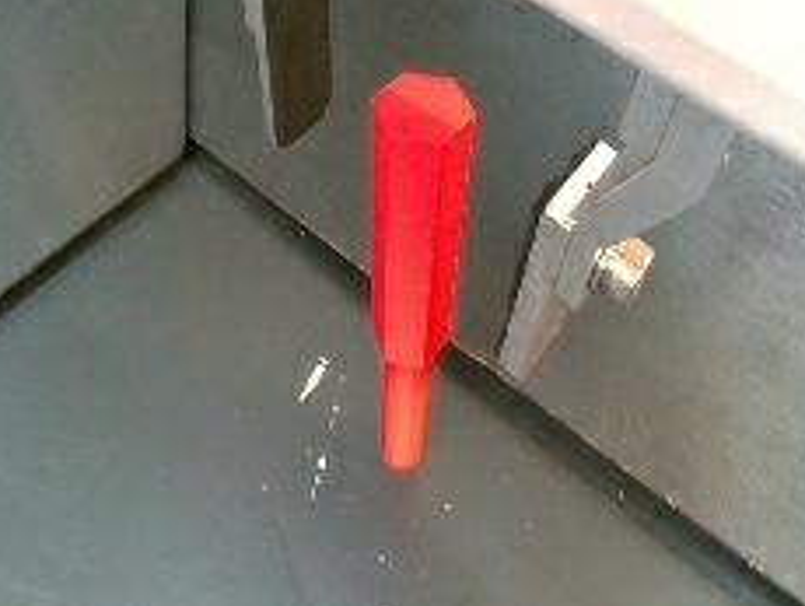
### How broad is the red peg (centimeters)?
2.2 cm

